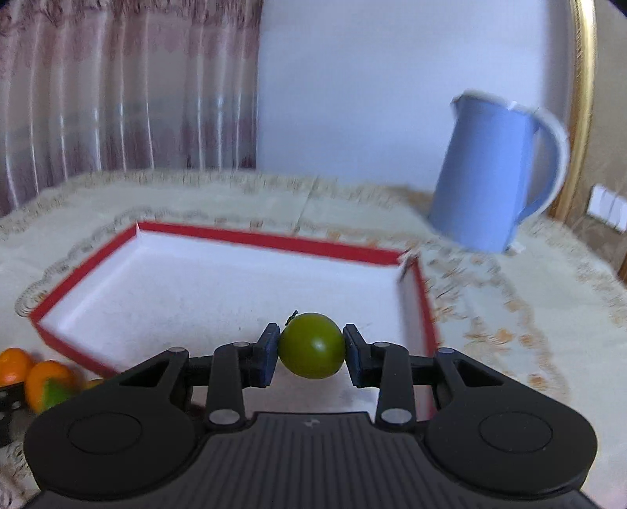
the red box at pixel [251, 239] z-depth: 12.0 in
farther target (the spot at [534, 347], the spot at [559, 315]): the spot at [559, 315]
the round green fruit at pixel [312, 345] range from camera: 4.8 in
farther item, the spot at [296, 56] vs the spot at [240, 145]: the spot at [240, 145]
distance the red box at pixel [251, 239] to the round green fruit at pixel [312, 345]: 8.0 in
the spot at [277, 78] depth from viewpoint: 43.1 in
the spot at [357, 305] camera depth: 10.5 in
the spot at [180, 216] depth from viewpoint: 16.1 in
